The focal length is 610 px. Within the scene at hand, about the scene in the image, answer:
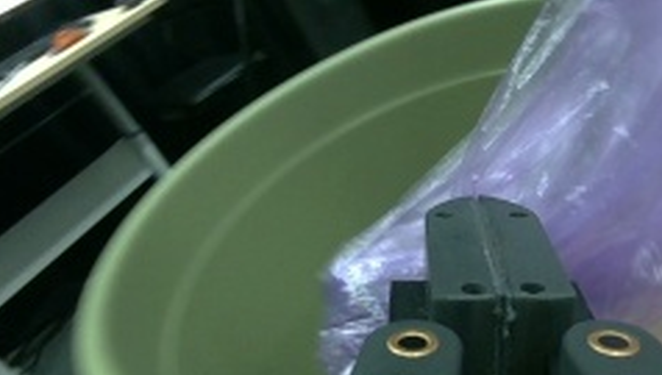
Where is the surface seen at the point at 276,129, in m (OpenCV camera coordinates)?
(-0.023, -0.026, 0.281)

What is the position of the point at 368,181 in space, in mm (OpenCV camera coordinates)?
(19, -2, 294)

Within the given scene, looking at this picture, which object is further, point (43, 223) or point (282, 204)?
point (43, 223)

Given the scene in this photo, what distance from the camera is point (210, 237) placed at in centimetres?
26.0

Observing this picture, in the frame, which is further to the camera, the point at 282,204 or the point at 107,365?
the point at 282,204

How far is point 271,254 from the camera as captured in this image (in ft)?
0.902

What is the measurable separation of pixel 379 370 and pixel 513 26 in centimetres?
22.2

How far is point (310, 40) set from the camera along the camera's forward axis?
1.593 m

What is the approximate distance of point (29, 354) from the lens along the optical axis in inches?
80.33

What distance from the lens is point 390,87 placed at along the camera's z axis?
0.936ft

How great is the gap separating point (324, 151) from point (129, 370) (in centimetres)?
13.9

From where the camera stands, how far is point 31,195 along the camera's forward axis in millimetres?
2065

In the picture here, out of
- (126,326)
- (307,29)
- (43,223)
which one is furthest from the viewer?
(43,223)

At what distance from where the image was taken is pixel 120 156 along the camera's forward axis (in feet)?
7.061

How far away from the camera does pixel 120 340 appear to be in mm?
195

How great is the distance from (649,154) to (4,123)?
84.93 inches

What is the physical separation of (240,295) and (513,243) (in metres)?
0.182

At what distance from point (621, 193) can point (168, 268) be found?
17.5 centimetres

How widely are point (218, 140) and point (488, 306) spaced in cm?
20.5

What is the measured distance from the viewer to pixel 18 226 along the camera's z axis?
1.952 meters

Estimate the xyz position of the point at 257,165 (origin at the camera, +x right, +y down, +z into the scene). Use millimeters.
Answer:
(-31, -9, 277)

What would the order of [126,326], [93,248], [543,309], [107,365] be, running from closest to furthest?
[543,309] < [107,365] < [126,326] < [93,248]

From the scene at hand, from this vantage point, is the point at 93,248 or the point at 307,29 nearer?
the point at 307,29
